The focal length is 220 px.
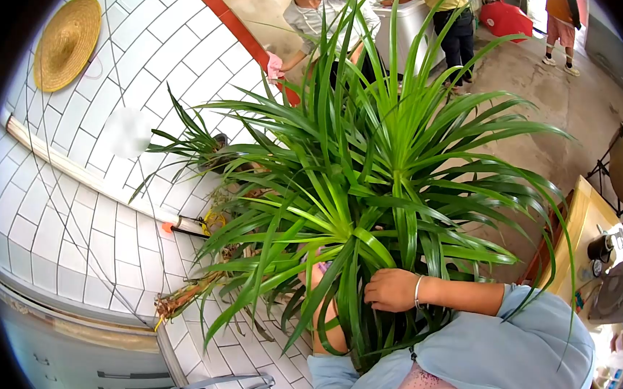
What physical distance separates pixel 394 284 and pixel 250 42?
49.44 inches

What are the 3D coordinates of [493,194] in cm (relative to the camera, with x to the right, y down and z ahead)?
(35.1, -0.8, 32.9)

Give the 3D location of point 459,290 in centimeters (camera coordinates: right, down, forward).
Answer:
(25.2, 16.0, 29.4)

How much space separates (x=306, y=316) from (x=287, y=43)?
1730 mm

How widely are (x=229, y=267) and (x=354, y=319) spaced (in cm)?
27.7

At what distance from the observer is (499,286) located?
0.263 meters

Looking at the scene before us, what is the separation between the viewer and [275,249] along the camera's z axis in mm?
374

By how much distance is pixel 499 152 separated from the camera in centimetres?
135.5

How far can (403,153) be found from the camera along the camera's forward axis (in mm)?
486

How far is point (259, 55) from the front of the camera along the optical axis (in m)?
1.055

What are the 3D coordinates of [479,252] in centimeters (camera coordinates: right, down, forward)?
(36.1, 11.7, 37.0)

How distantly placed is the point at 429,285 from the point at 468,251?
0.477 ft

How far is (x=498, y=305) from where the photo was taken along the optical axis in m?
0.243

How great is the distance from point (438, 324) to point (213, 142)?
42.65 inches

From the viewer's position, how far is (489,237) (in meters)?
1.127

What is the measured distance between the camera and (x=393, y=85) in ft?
1.362

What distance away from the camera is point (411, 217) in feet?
1.335
